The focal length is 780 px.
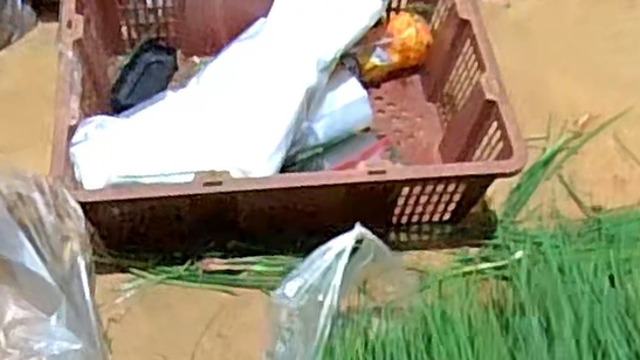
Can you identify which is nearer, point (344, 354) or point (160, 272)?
point (344, 354)

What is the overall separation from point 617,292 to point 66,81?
0.555 meters

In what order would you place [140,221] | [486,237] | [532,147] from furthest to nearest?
[532,147]
[486,237]
[140,221]

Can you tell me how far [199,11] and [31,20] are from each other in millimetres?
238

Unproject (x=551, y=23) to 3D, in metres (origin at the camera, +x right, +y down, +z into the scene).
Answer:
(0.319, -0.216, 1.106)

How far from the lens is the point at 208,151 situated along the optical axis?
2.616ft

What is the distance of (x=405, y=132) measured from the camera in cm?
97.4

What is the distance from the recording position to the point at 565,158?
0.971 metres

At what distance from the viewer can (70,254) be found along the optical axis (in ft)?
1.664

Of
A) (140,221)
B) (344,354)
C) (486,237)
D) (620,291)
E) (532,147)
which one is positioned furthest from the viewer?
(532,147)

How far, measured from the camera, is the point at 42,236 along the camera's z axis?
1.464 ft

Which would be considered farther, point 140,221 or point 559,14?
point 559,14

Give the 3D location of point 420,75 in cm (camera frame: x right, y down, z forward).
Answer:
(12.8, -13.3, 101.0)

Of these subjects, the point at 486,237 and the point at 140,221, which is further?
the point at 486,237

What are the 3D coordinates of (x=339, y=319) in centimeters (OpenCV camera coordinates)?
(2.0, 14.1, 78.7)

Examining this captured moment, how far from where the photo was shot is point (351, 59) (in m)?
0.951

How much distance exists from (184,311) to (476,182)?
339 mm

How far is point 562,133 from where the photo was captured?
3.241 feet

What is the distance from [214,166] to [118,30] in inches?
11.16

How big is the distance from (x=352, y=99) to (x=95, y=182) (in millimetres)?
326

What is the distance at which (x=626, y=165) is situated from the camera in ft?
3.220

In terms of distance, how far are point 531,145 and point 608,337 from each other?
16.09 inches

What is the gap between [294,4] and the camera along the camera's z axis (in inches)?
35.43
